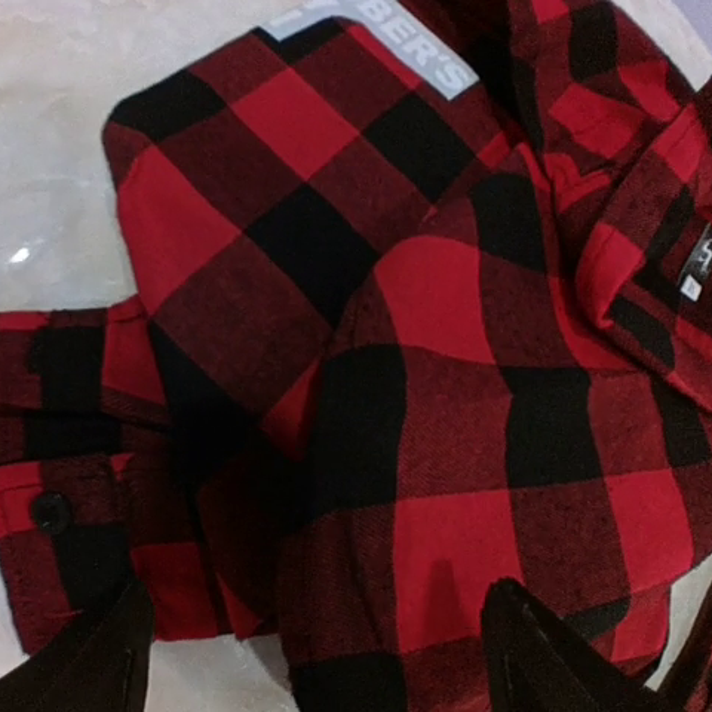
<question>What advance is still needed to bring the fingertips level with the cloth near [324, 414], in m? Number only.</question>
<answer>0.040</answer>
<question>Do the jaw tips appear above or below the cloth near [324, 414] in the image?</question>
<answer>below</answer>
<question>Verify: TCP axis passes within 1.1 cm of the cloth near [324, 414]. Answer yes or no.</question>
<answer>no</answer>
